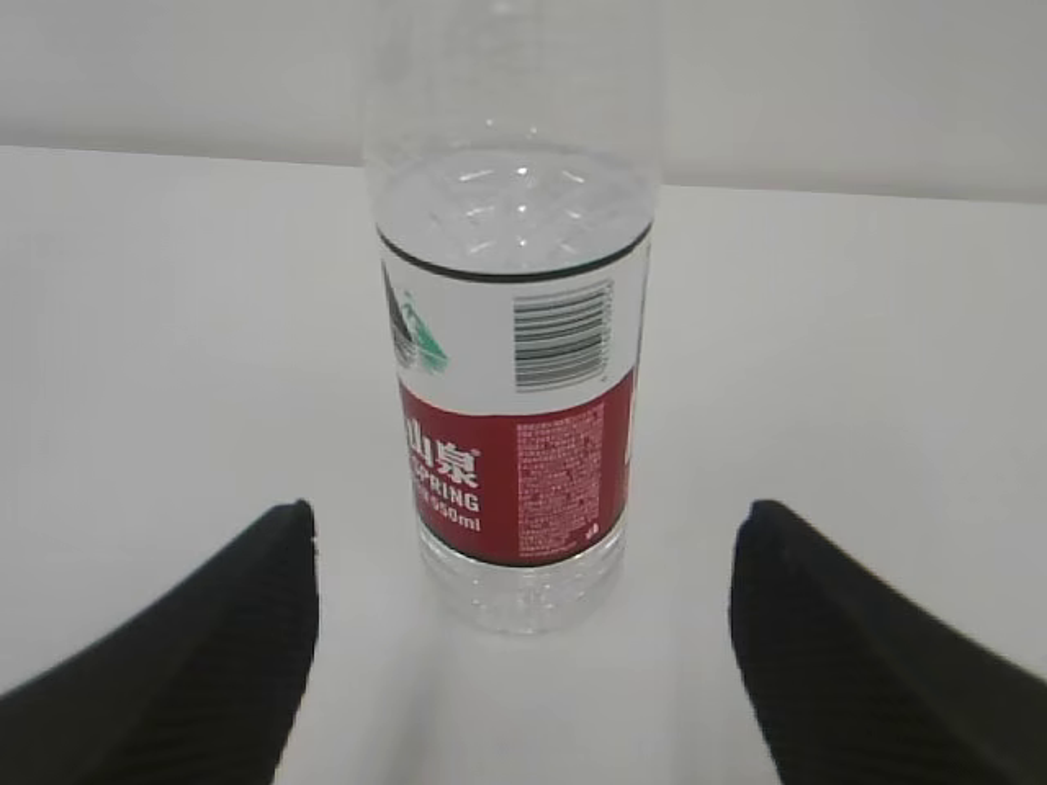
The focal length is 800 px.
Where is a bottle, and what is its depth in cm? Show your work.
Position in the image: (543, 368)
Endpoints: (390, 316), (642, 316)
Apparent size = 642 − 390 = 252 px
Real size ≈ 5.6 cm
Depth = focal length × real size ÷ apparent size = 800 × 5.6 ÷ 252 = 17.8 cm
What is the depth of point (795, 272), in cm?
39.1
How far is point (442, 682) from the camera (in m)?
0.23
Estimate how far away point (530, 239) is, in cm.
15.1
